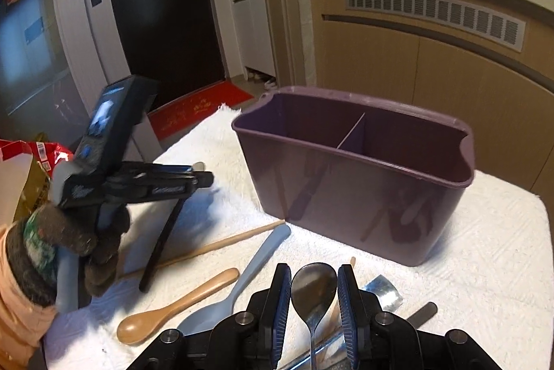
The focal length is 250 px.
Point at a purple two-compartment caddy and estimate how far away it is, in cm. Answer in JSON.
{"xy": [352, 194], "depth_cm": 17.4}
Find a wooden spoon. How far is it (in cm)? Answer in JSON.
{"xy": [177, 308], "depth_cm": 18.6}
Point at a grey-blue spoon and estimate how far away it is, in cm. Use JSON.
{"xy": [247, 275], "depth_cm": 20.8}
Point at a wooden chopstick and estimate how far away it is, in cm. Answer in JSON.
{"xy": [215, 247], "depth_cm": 23.4}
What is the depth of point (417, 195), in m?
0.147
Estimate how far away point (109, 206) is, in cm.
14.2
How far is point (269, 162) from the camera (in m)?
0.194
